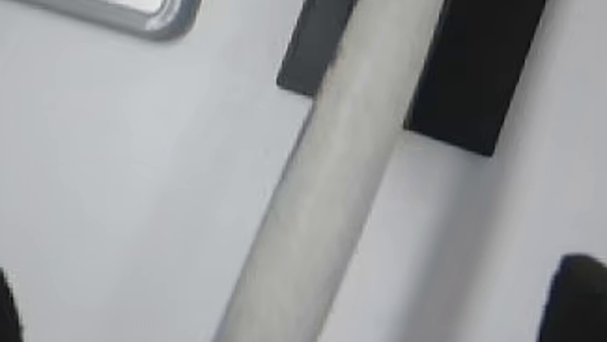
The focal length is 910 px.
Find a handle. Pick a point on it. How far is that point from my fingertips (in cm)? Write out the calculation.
Where the fingertips would meet: at (282, 337), depth ≈ 12.1 cm
Handle: at (318, 212), depth ≈ 17.0 cm
Forward = object depth − fingertip depth = 17.0 − 12.1 = 4.9 cm
Right of the fingertips ≈ 0.6 cm
Down from the fingertips ≈ -1.3 cm
Straight-line distance = √(forward² + right² + down²) = √(4.9² + 0.6² + (-1.3)²) = 5.1 cm
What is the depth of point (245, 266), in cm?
17.3
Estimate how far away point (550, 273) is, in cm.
30.6
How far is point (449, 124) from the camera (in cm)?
31.0
